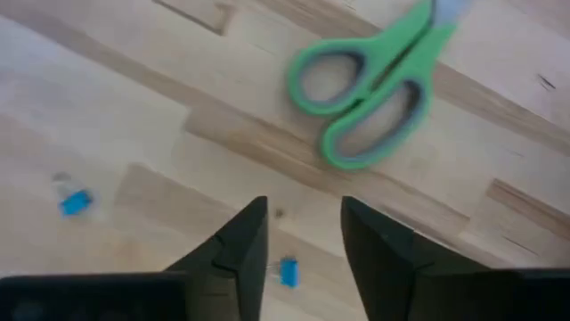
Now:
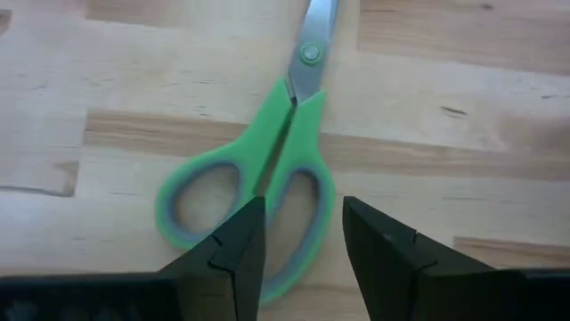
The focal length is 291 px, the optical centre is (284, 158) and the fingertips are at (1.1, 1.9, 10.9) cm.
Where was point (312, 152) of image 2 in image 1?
[425, 73]
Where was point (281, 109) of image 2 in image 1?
[415, 27]
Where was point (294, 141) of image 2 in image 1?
[415, 57]
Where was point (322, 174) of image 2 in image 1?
[427, 90]
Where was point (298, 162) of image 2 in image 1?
[412, 75]
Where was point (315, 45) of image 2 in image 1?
out of view
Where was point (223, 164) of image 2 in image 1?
[350, 54]
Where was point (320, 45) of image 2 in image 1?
out of view
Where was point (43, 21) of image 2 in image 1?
out of view
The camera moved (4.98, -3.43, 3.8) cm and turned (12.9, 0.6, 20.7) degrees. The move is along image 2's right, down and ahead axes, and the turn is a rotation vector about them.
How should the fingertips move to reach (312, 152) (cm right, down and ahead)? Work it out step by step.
In image 1: (425, 73)
Lens distortion: small
Without the rotation = (425, 73) rotated by (-12.9, -0.6, -20.7) degrees = (388, 99)
Parallax in x = 388 − 312 = 76 px
Pixels from centre = 388 − 284 = 104 px
Depth = (focal length × move right − pixels from centre × move ahead) / parallax = (291 × 4.98 − 104 × 3.8) / 76 = (1449.18 − 395.2) / 76 = 1053.98 / 76 = 13.9 cm
Right of the camera = (x − centre x) × depth / focal length = (312 − 284) × 13.9 / 291 = 1.3 cm
Down from the camera = (y − centre y) × depth / focal length = (152 − 158) × 13.9 / 291 = -0.3 cm
From the fingertips = (right, down, depth) − fingertips = (1.3, -0.3, 13.9) − (1.1, 1.9, 10.9) = (0.2, -2.2, 3.0) cm
Would closing now pinch that exact spot? no
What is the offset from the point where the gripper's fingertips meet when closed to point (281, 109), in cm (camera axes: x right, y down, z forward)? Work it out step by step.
In image 1: (415, 27)
Lens distortion: small
Without the rotation = (415, 27) rotated by (-12.9, -0.6, -20.7) degrees = (362, 66)
Parallax in x = 362 − 281 = 81 px
Pixels from centre = 362 − 284 = 78 px
Depth = (focal length × move right − pixels from centre × move ahead) / parallax = (291 × 4.98 − 78 × 3.8) / 81 = (1449.18 − 296.4) / 81 = 1152.78 / 81 = 14.2 cm
Right of the camera = (x − centre x) × depth / focal length = (281 − 284) × 14.2 / 291 = -0.1 cm
Down from the camera = (y − centre y) × depth / focal length = (109 − 158) × 14.2 / 291 = -2.4 cm
From the fingertips = (right, down, depth) − fingertips = (-0.1, -2.4, 14.2) − (1.1, 1.9, 10.9) = (-1.2, -4.3, 3.3) cm
Would closing now pinch that exact spot? no
